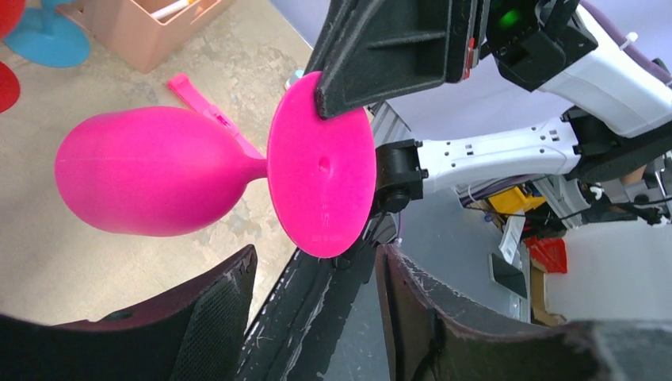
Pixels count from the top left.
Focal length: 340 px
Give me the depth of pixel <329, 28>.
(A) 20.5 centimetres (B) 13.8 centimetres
(B)
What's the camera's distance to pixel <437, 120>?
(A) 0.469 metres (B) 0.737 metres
(B)
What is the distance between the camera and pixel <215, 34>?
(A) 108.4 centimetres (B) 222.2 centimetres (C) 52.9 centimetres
(C)
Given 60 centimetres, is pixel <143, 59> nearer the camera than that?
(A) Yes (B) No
(A)
